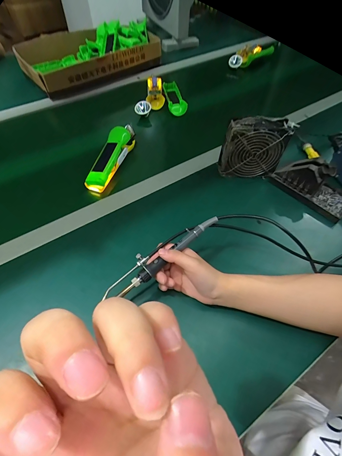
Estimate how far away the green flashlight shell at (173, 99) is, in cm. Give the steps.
Opposite edges: (171, 82), (181, 116)
Actual size ≈ 10.6 cm
Size in pixels = √((181 − 171)² + (116 − 82)²) = 35 px
Focal length ≈ 250 px
Distance from the camera = focal length × actual size ÷ size in pixels = 250 × 10.6 ÷ 35 = 75.7 cm
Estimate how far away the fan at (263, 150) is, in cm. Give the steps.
Opposite edges: (219, 173), (299, 125)
Actual size ≈ 19.2 cm
Size in pixels = √((299 − 219)² + (173 − 125)²) = 93 px
Distance from the camera = focal length × actual size ÷ size in pixels = 250 × 19.2 ÷ 93 = 51.6 cm
